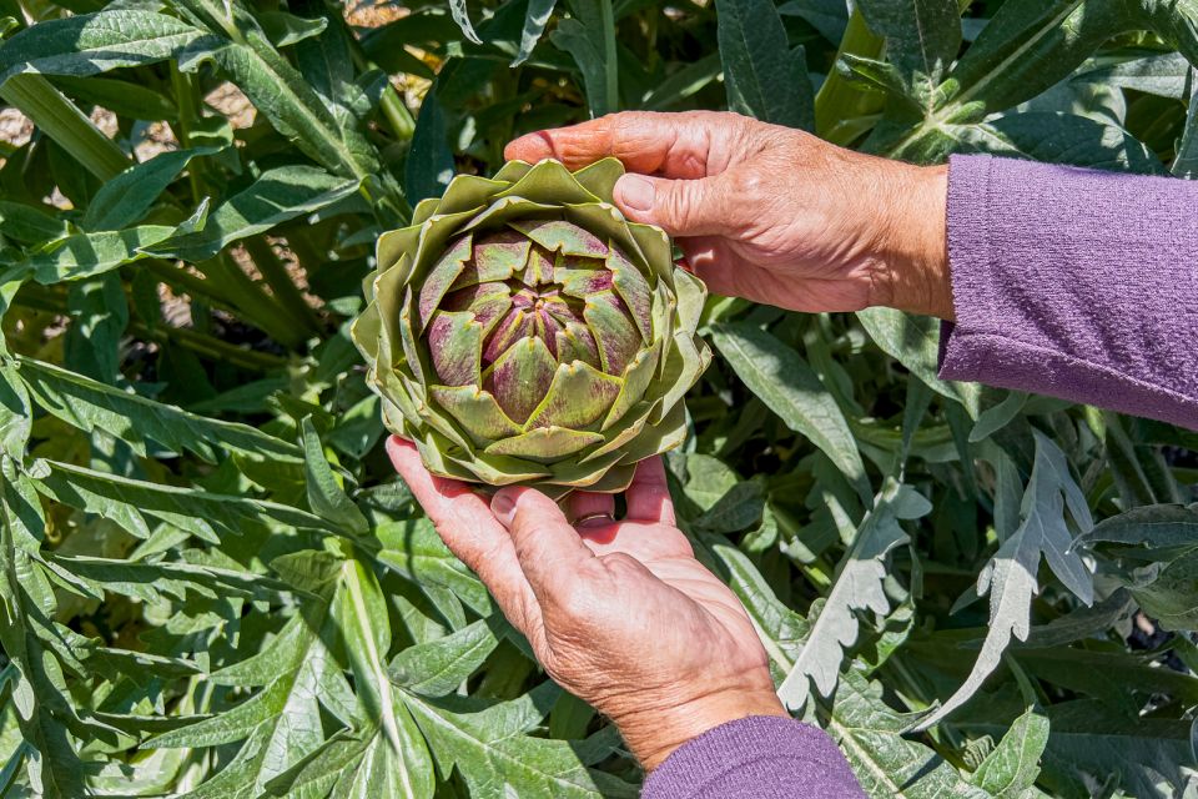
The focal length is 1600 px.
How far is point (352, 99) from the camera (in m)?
0.606
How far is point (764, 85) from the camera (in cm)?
60.4
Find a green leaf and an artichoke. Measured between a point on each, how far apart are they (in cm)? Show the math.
Green leaf: pixel (164, 503), depth ≈ 58.9 cm
Artichoke: pixel (532, 331), depth ≈ 53.8 cm
Offset in the image plane ≈ 15.0 cm
Depth offset = 58.9 - 53.8 = 5.1 cm
Total distance = √(offset in the image plane² + depth offset²) = √(15.0² + 5.1²) = 15.8 cm
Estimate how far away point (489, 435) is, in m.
0.537
